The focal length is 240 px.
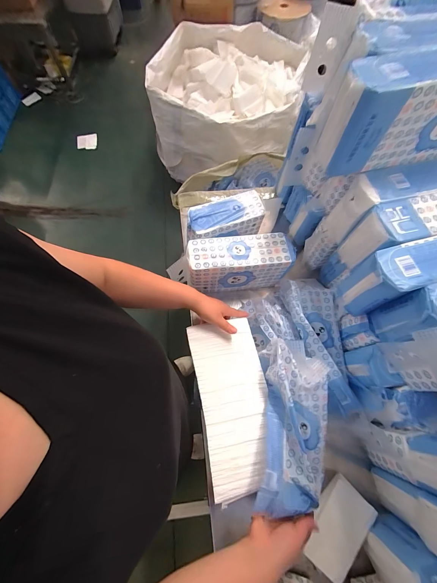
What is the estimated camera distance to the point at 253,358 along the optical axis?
56.6cm

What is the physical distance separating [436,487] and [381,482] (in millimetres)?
164

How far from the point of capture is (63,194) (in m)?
1.771

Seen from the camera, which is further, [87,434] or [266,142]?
[266,142]

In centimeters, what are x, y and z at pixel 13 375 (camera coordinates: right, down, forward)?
(-16.5, 6.8, 19.2)

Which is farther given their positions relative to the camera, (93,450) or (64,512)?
(93,450)

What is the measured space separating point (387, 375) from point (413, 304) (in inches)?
6.57

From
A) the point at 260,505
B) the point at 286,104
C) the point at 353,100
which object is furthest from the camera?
the point at 286,104

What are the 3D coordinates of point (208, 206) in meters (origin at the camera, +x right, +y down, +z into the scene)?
(-0.026, -0.222, 0.623)

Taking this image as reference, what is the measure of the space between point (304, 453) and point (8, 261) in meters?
0.554

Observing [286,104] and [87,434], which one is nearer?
[87,434]

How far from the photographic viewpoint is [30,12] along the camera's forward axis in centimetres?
119.1

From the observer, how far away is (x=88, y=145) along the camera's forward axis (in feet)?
5.464

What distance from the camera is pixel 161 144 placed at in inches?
56.50

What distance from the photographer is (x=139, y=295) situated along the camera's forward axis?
0.494 m

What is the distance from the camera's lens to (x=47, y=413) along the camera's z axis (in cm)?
20.1

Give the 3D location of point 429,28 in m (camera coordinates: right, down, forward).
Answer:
(0.348, -0.435, 0.393)

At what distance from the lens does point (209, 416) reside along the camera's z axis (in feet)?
1.697

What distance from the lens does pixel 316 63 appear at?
514mm

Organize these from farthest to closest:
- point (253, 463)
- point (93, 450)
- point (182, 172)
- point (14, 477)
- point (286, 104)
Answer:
1. point (182, 172)
2. point (286, 104)
3. point (253, 463)
4. point (93, 450)
5. point (14, 477)

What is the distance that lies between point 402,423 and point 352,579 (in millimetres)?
319

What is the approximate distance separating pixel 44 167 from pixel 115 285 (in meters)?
1.830

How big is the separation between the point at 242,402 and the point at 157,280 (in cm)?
32.9
